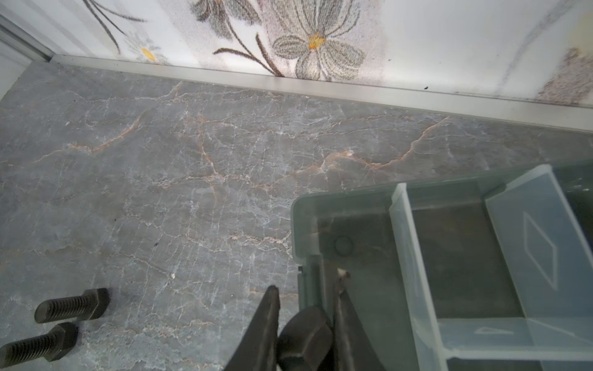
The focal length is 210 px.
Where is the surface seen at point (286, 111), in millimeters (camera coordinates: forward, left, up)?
(223, 19, 66)

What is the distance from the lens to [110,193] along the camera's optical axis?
0.243 metres

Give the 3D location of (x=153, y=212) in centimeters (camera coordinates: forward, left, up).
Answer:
(21.9, 15.8, -3.4)

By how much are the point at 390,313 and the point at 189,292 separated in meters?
0.164

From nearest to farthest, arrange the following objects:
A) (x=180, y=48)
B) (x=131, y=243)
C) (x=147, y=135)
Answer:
(x=131, y=243)
(x=147, y=135)
(x=180, y=48)

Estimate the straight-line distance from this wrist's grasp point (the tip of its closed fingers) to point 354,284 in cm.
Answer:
7.3

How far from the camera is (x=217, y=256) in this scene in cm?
18.7

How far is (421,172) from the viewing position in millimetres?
170

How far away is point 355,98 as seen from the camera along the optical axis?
221mm

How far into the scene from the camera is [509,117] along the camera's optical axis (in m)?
0.176

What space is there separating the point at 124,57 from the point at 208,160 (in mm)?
304

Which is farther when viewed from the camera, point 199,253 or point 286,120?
point 286,120

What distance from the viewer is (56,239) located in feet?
0.784

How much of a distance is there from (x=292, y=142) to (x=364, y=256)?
11.6 centimetres

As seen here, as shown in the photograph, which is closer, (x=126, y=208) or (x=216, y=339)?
(x=216, y=339)

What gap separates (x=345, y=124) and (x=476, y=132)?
0.349 feet

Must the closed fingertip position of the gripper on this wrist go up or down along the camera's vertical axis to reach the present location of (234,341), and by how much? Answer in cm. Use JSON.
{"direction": "down", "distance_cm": 6.8}

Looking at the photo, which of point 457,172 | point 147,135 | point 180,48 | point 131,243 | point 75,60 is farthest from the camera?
point 75,60

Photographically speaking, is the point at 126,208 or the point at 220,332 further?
the point at 126,208

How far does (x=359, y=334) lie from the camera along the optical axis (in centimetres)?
6.6

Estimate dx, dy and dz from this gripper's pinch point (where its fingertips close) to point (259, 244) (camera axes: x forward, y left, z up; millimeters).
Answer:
(88, 38, -3)

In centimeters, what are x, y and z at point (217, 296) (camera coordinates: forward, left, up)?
(17.5, 7.3, -9.3)

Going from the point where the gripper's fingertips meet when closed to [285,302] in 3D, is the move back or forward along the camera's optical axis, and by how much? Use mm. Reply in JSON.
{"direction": "forward", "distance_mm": 67}

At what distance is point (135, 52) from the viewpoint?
340 mm

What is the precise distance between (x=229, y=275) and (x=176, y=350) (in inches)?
2.61

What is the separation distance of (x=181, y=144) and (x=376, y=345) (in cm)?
25.7

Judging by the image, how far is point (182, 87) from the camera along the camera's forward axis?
276 mm
